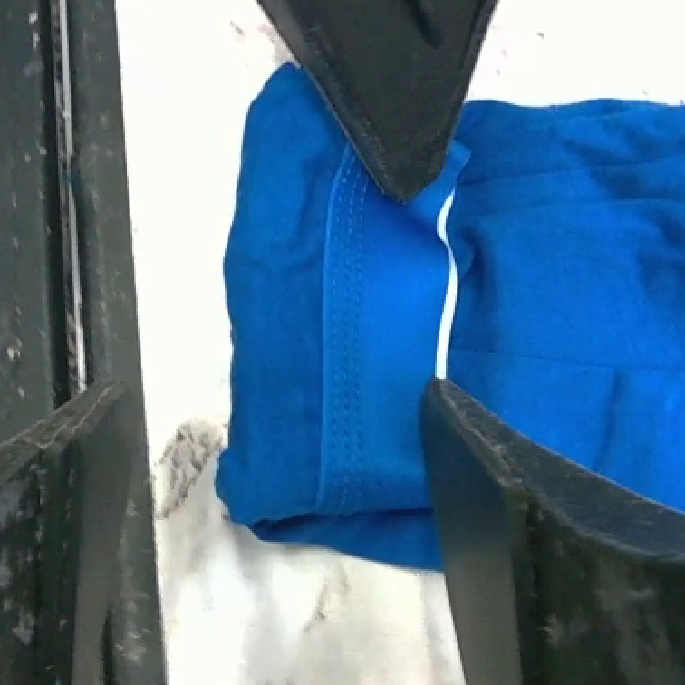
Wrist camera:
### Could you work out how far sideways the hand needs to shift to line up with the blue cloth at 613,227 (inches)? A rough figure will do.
For the blue cloth at 613,227: 3 in right.

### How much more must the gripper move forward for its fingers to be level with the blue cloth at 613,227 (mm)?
32 mm more.

